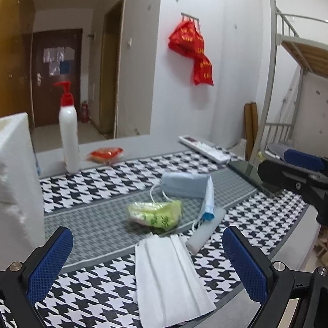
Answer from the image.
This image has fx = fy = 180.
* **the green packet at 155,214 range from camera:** 25.0 cm.
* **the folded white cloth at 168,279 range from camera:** 17.7 cm.
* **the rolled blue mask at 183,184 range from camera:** 32.4 cm.
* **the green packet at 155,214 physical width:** 3.8 cm.
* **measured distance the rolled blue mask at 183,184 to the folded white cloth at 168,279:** 18.2 cm.
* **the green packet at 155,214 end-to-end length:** 7.7 cm.
